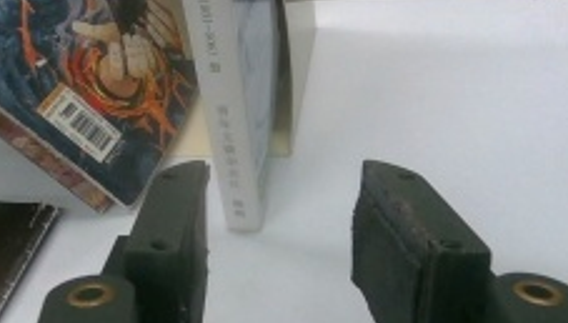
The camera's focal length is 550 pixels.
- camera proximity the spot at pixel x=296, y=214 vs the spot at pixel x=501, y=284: the spot at pixel x=501, y=284
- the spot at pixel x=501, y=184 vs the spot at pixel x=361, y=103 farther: the spot at pixel x=361, y=103
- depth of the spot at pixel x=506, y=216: 0.240 m
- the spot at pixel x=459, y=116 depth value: 0.292 m
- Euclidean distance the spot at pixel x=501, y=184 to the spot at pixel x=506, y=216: 0.020 m
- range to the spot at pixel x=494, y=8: 0.369 m
